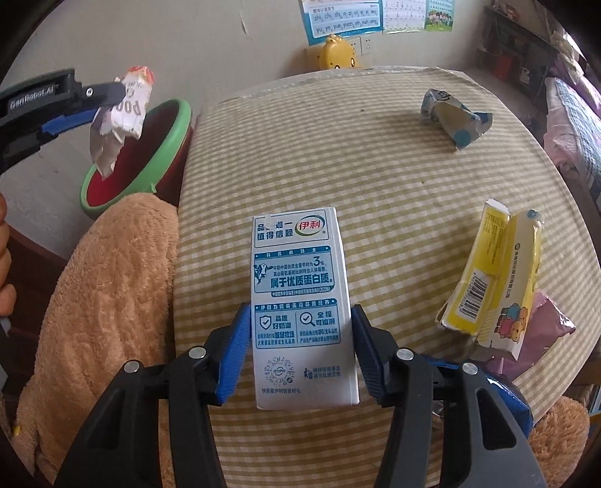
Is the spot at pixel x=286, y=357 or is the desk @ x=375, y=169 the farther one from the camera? The desk @ x=375, y=169.
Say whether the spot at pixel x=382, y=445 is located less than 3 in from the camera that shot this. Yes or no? No.
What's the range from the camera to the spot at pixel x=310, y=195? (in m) 0.202 m.
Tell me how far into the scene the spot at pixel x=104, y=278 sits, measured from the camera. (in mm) 134 mm.
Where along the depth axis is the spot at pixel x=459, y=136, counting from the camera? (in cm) 19.1 cm.
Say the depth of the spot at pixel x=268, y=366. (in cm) 10.1 cm.
